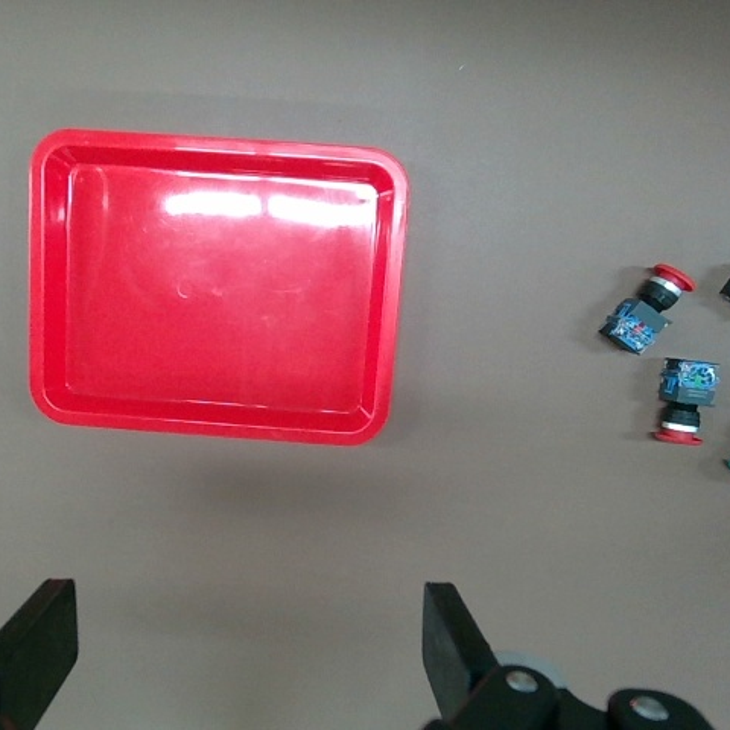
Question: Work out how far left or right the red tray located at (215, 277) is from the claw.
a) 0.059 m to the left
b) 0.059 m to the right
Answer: a

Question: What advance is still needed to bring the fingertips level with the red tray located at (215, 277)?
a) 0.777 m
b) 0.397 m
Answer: b

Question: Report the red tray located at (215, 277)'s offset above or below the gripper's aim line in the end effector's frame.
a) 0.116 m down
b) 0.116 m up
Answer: b

